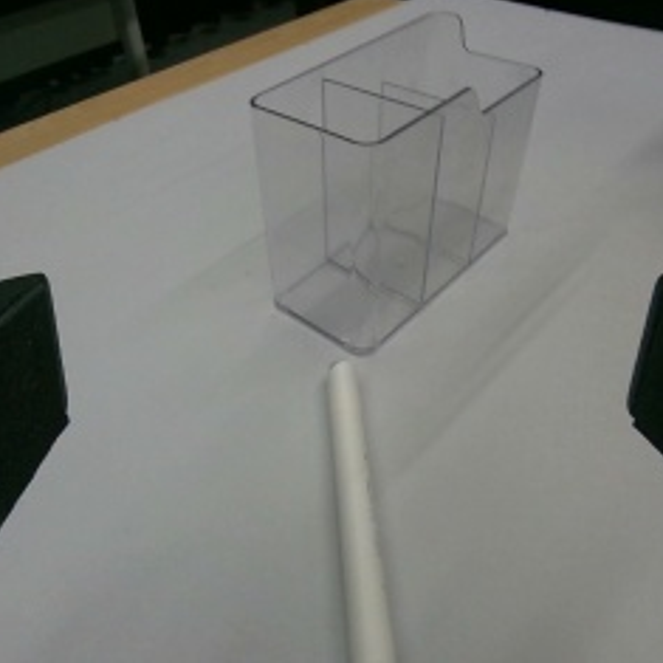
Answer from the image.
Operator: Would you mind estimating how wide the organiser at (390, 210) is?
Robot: About 14.3 centimetres, judging by the image.
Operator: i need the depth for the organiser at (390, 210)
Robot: Estimated at 22.9 centimetres.
